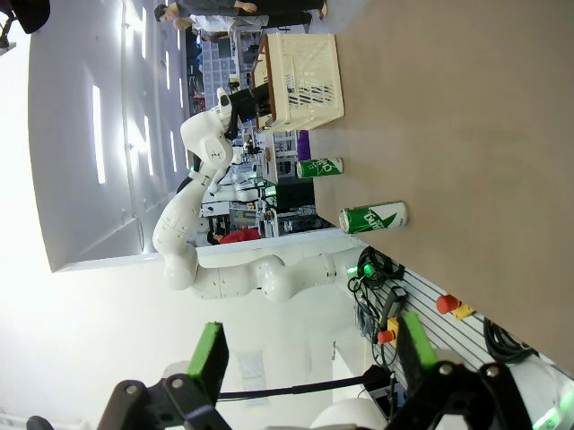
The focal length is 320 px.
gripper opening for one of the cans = 4.9 centimetres
